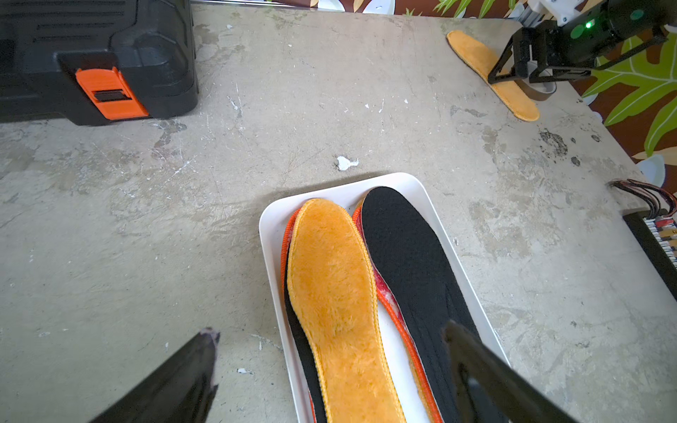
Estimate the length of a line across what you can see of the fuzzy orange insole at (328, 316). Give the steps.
Real size ≈ 6.8 cm
Edges: (300, 323), (376, 306)
Size in pixels = sqrt((376 - 300)^2 + (323 - 306)^2) = 78 px
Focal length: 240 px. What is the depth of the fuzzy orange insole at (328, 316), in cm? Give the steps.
Depth = focal length * real size / size in pixels = 240 * 6.8 / 78 = 20.9 cm
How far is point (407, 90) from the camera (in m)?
0.400
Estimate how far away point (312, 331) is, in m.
0.198
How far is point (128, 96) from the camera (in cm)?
23.7
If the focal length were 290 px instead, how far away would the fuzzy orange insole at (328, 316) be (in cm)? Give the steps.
Depth = focal length * real size / size in pixels = 290 * 6.8 / 78 = 25.3 cm
